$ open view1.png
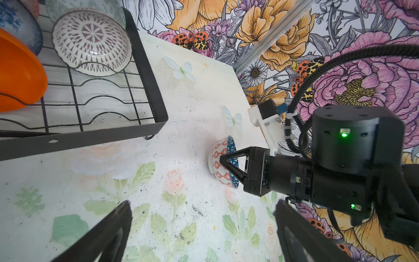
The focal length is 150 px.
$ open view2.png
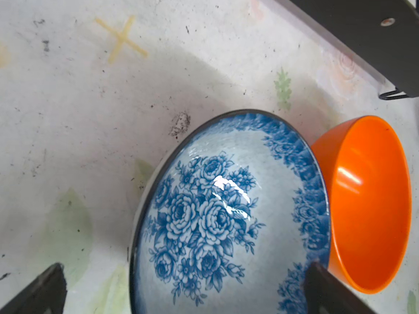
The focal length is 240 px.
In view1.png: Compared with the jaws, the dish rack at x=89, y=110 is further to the left in the image.
